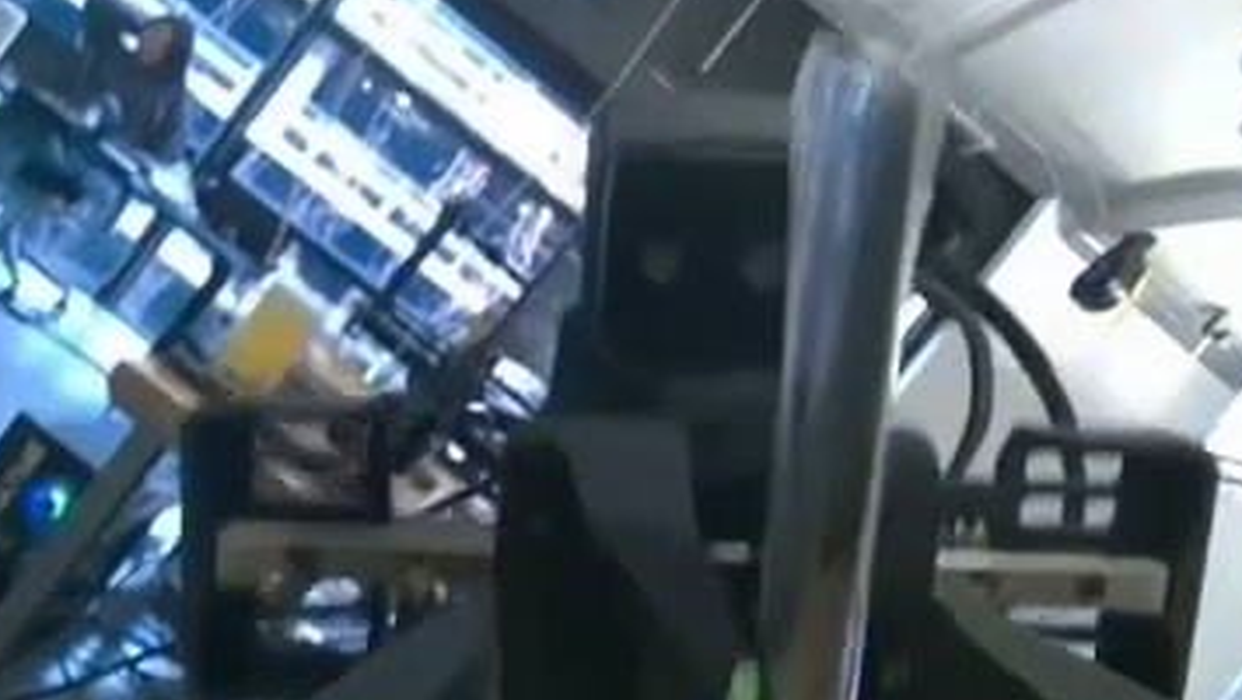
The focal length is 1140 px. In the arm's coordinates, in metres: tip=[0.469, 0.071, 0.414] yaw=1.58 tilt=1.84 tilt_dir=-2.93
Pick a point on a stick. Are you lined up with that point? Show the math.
Stick: pixel (823, 474)
Going straight down, the gripper lands at: (731, 646)
Offset right in the picture ≈ -0.004 m
Offset up in the picture ≈ -0.008 m (measured in the arm's xy plane; from this camera angle, the point appears above the landing spot)
Picture right, in the arm's axes = (cos(yaw), sin(yaw)) = (cos(1.58), sin(1.58)) = (-0.009, 1.000)
Picture up, in the arm's axes = (-sin(yaw), cos(yaw)) = (-1.000, -0.009)
Move = offset right · picture right + offset up · picture up = -0.004 · (-0.009, 1.000) + (-0.008) · (-1.000, -0.009) = (0.008, -0.004) m
Goal = tip + move = (0.469, 0.071) + (0.008, -0.004) = (0.477, 0.067) m
Length of the move = √(0.008² + (-0.004)²) = 0.009 m
Lined up (within 0.02 m)? 0.009 < 0.02, so yes
